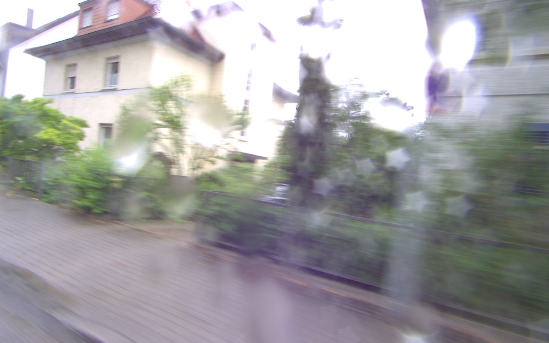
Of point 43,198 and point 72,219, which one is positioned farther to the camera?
point 43,198

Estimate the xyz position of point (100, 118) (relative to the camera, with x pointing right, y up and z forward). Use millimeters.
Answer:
(-7849, 2293, 14583)

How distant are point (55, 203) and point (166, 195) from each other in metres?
3.22

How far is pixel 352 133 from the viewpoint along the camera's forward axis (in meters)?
8.72

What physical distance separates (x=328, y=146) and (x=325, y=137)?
0.53ft

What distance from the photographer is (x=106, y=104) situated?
14.3 metres

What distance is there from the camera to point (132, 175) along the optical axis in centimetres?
778

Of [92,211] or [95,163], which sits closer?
[92,211]

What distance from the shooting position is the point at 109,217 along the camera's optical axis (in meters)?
7.31

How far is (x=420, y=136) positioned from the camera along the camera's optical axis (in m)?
3.56

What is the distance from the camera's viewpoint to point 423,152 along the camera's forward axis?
138 inches

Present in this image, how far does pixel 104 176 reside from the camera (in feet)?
23.7

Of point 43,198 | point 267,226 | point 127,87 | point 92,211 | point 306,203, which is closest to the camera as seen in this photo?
point 267,226

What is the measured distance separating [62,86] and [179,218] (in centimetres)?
1250

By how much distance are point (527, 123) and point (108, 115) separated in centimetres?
1469

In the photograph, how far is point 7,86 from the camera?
21.7 metres

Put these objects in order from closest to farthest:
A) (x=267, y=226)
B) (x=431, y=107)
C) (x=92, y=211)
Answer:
(x=431, y=107) → (x=267, y=226) → (x=92, y=211)

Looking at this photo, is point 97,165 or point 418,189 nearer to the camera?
point 418,189

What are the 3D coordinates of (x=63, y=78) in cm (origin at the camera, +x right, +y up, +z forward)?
(-1082, 460, 1669)

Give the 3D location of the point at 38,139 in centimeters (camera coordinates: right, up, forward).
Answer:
(-722, 93, 991)

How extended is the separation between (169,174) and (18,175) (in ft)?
16.2

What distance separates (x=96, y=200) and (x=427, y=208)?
7.39m

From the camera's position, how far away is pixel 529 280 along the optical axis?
3.27 metres
